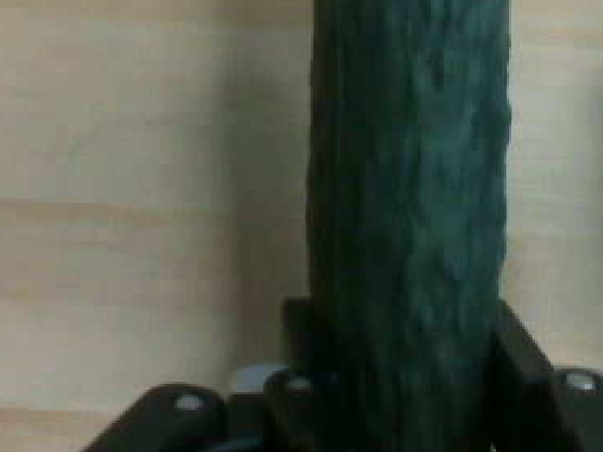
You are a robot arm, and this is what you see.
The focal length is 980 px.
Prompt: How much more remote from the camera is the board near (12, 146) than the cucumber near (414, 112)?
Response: roughly 84mm

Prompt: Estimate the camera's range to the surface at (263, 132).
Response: roughly 239mm

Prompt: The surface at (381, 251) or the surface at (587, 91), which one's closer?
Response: the surface at (381, 251)

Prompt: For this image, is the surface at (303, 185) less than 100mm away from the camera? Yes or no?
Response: no

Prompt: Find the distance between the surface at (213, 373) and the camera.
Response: roughly 228mm

